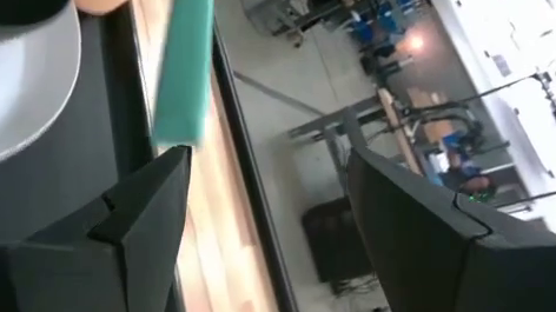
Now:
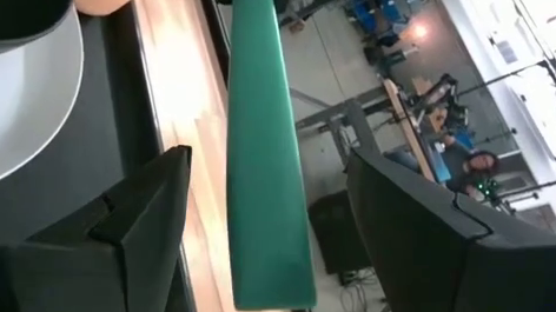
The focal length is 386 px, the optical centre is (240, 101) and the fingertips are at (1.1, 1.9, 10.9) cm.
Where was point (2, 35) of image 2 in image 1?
[5, 25]
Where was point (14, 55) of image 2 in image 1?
[15, 47]
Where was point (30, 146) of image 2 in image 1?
[27, 131]
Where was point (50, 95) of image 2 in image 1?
[47, 84]
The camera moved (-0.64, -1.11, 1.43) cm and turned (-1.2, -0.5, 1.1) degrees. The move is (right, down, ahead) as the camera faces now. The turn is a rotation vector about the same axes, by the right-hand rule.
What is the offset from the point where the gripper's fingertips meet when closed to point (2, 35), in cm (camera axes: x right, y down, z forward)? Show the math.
In image 1: (5, 25)
Lens distortion: small
With the camera's turn undone = (5, 25) rotated by (1.2, 0.5, -1.1) degrees = (7, 21)
Shift in y = 21 - 35 = -14 px
Pixels from centre = 21 - 101 = -80 px
Depth = (focal length * move down - pixels from centre * move ahead) / shift = (386 * (-1.11) - (-80) * 1.43) / (-14) = (-428.46 - (-114.4)) / (-14) = -314.06 / (-14) = 22.4 cm
Right of the camera = (x - centre x) * depth / focal length = (2 - 240) * 22.4 / 386 = -13.8 cm
Down from the camera = (y - centre y) * depth / focal length = (35 - 101) * 22.4 / 386 = -3.8 cm
Offset = (right, down, depth) - fingertips = (-13.8, -3.8, 22.4) - (1.1, 1.9, 10.9) = (-14.9, -5.7, 11.5) cm
Is that point where the fingertips would close? no
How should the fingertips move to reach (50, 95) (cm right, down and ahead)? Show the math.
In image 1: (47, 84)
Lens distortion: small
With the camera's turn undone = (47, 84) rotated by (1.2, 0.5, -1.1) degrees = (51, 80)
Shift in y = 80 - 95 = -15 px
Pixels from centre = 80 - 101 = -21 px
Depth = (focal length * move down - pixels from centre * move ahead) / shift = (386 * (-1.11) - (-21) * 1.43) / (-15) = (-428.46 - (-30.03)) / (-15) = -398.43 / (-15) = 26.6 cm
Right of the camera ~ -13.2 cm
Down from the camera ~ -0.4 cm
Offset = (right, down, depth) - fingertips = (-13.2, -0.4, 26.6) - (1.1, 1.9, 10.9) = (-14.3, -2.3, 15.7) cm
Is that point where the fingertips would close? no
